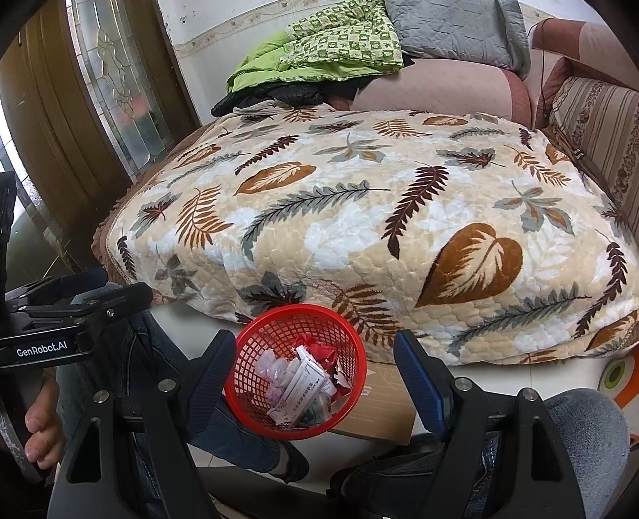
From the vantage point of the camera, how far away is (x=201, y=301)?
529mm

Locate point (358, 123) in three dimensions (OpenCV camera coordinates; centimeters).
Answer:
(11.0, -38.7, 64.0)

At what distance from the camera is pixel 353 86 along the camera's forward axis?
758 millimetres

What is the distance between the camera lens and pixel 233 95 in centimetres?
81.5

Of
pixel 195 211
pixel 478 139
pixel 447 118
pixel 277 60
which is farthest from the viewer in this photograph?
pixel 277 60

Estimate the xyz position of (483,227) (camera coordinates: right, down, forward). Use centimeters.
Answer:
(22.5, -4.6, 29.3)

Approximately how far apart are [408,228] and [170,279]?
492mm

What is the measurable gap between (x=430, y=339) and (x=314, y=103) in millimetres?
856

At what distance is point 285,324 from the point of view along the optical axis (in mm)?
409

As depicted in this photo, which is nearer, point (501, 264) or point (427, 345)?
point (501, 264)

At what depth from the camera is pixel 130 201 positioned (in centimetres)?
59.4

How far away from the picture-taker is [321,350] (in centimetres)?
41.5

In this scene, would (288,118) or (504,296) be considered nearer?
(504,296)

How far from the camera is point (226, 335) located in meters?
0.11

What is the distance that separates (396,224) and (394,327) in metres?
0.16

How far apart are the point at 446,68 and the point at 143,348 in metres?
1.12

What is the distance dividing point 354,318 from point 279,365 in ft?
0.48

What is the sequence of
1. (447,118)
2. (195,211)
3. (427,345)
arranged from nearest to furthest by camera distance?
(427,345)
(195,211)
(447,118)

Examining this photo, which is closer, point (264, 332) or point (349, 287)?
point (349, 287)

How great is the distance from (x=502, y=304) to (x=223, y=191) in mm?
518

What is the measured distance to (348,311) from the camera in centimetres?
38.5

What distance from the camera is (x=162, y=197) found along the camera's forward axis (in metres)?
0.53

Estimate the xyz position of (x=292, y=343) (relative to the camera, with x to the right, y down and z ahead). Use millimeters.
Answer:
(-48, 148, 429)
